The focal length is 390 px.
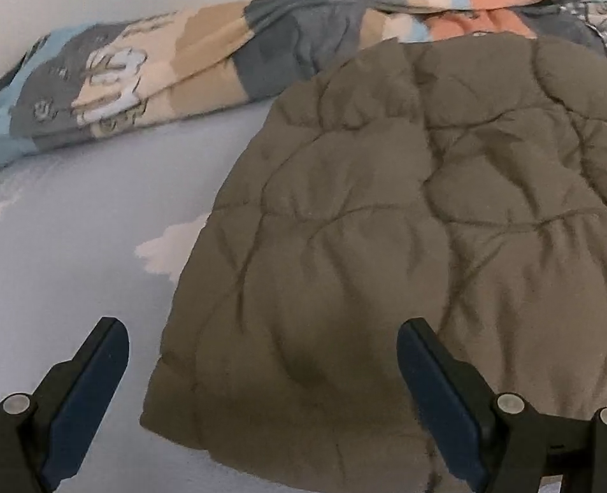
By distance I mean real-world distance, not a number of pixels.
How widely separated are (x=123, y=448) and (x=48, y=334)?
0.467 feet

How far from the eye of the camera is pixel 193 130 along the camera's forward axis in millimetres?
515

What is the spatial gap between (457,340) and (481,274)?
0.029m

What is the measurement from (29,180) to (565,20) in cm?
88.2

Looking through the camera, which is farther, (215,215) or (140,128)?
(140,128)

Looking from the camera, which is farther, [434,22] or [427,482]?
[434,22]

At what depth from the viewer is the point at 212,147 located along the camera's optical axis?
46.6 cm

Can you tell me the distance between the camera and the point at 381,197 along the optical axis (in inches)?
7.32

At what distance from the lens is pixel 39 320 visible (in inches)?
11.60

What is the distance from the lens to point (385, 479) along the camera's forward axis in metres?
0.137

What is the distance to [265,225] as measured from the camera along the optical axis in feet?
0.652

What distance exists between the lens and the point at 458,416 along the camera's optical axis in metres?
0.075

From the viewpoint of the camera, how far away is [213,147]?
465 mm

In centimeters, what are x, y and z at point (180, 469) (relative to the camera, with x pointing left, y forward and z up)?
(6.7, 19.2, -13.1)

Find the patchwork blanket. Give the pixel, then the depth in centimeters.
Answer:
[200,64], 49.7 centimeters

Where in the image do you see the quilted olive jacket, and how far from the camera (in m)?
(487, 224), 0.167 m

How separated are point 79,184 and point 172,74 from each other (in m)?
0.206

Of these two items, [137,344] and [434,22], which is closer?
[137,344]

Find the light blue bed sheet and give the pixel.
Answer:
(61, 300)

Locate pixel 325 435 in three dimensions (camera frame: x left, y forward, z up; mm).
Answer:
(-10, 142, -74)
